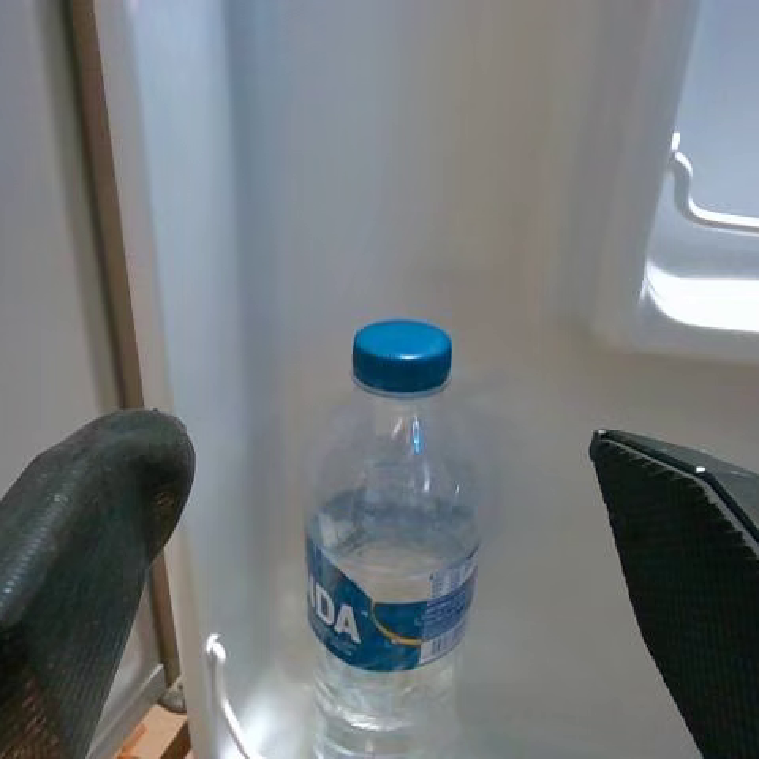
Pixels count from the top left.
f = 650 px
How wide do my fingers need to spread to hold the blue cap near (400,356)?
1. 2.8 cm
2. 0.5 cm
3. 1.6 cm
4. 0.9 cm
1
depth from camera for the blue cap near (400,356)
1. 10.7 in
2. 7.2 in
2
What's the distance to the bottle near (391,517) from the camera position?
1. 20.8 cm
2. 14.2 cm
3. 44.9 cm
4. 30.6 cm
1
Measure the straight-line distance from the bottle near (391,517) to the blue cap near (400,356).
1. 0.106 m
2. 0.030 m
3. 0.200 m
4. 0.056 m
4
